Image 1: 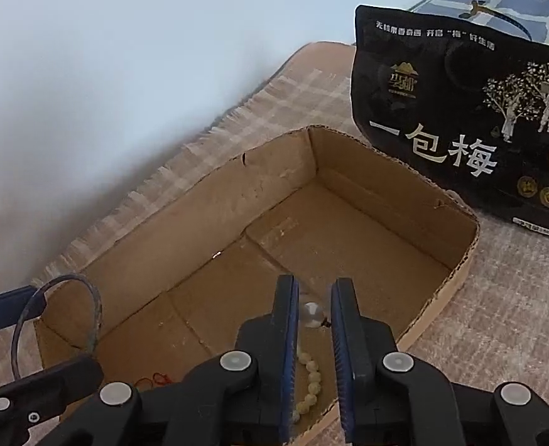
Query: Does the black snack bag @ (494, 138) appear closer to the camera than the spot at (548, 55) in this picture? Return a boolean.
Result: False
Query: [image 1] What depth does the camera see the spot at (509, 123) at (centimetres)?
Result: Close to 22.2 cm.
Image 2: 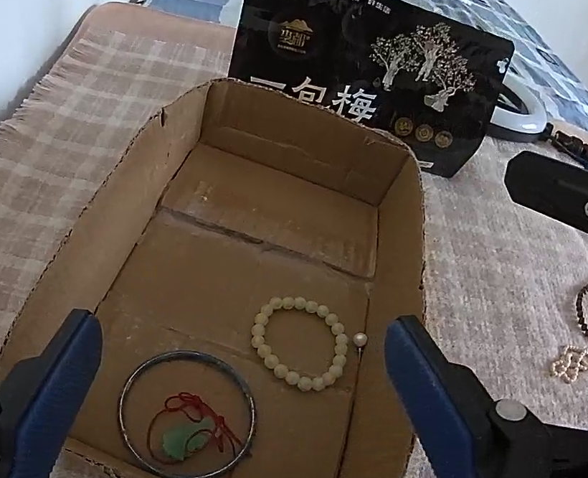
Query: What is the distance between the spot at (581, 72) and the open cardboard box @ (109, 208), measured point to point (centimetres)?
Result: Best guess: 208.5 cm.
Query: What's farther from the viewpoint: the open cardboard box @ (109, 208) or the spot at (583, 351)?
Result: The spot at (583, 351), I'd say.
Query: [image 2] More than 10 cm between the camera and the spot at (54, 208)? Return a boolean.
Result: True
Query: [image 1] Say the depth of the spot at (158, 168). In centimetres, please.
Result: The spot at (158, 168) sits about 40.4 cm away.
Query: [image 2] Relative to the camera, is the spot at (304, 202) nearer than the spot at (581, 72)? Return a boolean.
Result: True
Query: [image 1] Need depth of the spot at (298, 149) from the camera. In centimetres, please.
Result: Roughly 30.3 cm from the viewpoint.
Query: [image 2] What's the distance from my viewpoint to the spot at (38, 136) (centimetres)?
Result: It's roughly 30.1 cm from the lens.
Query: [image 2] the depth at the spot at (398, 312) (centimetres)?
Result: Around 24.1 cm.
